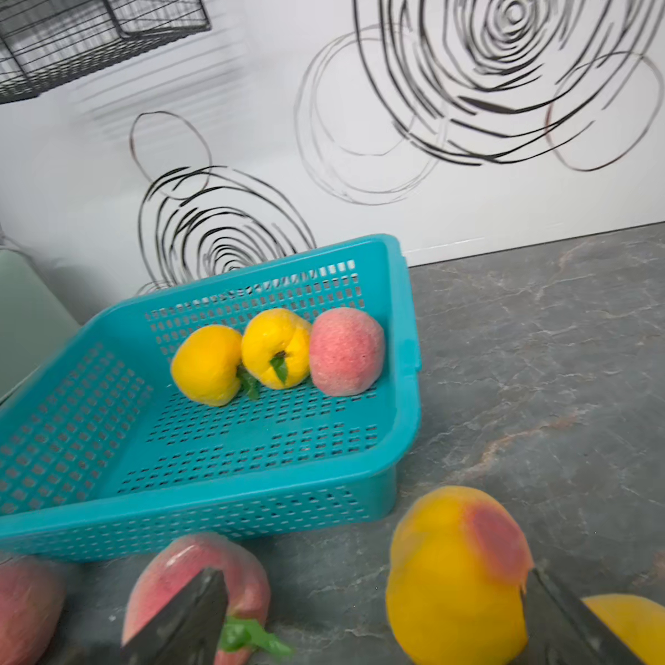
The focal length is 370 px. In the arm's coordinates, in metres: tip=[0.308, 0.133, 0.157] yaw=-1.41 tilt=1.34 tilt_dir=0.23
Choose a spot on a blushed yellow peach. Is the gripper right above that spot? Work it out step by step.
Blushed yellow peach: pixel (453, 576)
Where the gripper would land: (447, 645)
Error right in the image ~ 0.007 m
Error up in the image ~ 0.020 m
Image right, in the arm's axes = (cos(yaw), sin(yaw)) = (cos(-1.41), sin(-1.41)) = (0.160, -0.987)
Image up, in the arm's axes = (-sin(yaw), cos(yaw)) = (0.987, 0.160)
Move = error right * image right + error up * image up = 0.007 * (0.160, -0.987) + 0.020 * (0.987, 0.160) = (0.021, -0.004) m
Goal = tip + move = (0.308, 0.133) + (0.021, -0.004) = (0.329, 0.129) m
Distance to move = sqrt(0.021**2 + (-0.004)**2) = 0.021 m
Lined up (within 0.02 m)? 0.021 >= 0.02, so no
